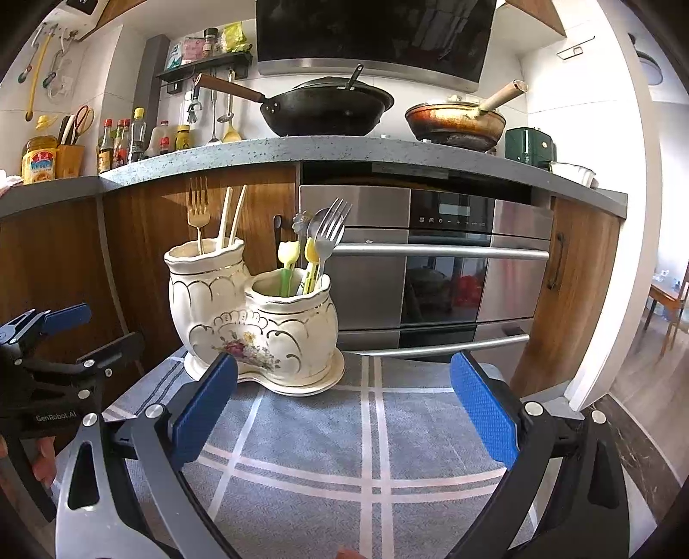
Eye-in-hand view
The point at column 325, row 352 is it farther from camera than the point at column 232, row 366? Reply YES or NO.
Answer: YES
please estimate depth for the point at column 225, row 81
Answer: Its depth is about 16.7 inches.
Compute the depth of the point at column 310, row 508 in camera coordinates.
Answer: Depth: 5.5 inches.
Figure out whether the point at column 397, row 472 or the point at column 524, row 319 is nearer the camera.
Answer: The point at column 397, row 472 is closer to the camera.
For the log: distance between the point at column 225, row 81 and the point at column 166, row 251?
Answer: roughly 15.7 inches
